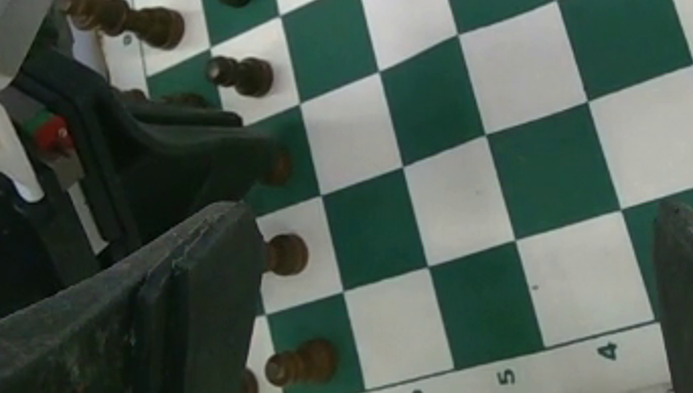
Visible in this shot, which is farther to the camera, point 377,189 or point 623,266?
point 377,189

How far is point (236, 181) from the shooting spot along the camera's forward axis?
1.016 ft

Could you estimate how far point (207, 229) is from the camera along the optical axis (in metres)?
0.13

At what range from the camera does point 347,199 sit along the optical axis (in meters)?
0.34

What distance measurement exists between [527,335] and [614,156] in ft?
0.22

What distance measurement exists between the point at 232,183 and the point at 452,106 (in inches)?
3.16

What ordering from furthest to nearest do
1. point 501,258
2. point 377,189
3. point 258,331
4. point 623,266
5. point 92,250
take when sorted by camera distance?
1. point 258,331
2. point 377,189
3. point 501,258
4. point 623,266
5. point 92,250

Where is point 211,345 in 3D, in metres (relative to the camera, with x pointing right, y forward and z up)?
(-0.018, 0.131, -0.021)

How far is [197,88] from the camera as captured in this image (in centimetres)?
37.7

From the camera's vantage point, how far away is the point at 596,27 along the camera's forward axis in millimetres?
280

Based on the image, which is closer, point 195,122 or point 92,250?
point 92,250

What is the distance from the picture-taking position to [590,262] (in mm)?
282

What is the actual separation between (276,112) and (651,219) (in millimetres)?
154

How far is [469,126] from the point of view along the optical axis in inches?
12.06

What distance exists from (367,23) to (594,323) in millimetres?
138

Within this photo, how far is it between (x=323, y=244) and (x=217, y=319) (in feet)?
0.68

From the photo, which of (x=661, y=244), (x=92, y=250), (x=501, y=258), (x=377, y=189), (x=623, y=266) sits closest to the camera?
(x=661, y=244)

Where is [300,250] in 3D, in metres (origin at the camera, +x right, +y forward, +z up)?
(-0.016, 0.343, -0.020)

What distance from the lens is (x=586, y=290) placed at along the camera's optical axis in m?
0.28

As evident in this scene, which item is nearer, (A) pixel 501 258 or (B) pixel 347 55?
(A) pixel 501 258

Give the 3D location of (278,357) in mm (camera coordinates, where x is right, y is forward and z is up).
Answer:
(-22, 321, -55)

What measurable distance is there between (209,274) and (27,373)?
0.04m

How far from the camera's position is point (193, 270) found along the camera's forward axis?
122 millimetres
